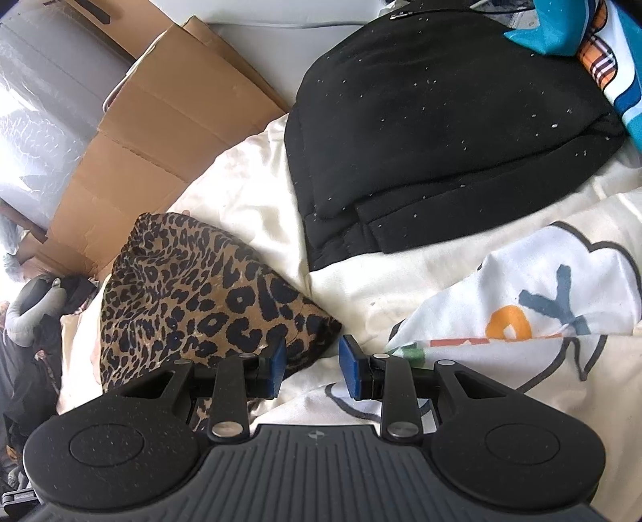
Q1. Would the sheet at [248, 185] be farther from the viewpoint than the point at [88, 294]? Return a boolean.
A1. False

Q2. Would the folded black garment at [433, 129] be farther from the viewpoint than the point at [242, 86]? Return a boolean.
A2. False

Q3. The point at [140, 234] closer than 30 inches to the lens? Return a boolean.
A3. True

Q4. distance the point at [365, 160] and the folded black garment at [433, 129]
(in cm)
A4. roughly 4.8 centimeters

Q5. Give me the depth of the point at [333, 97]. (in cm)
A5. I'd say 22.0 centimeters.

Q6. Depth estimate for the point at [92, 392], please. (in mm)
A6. About 375 millimeters.

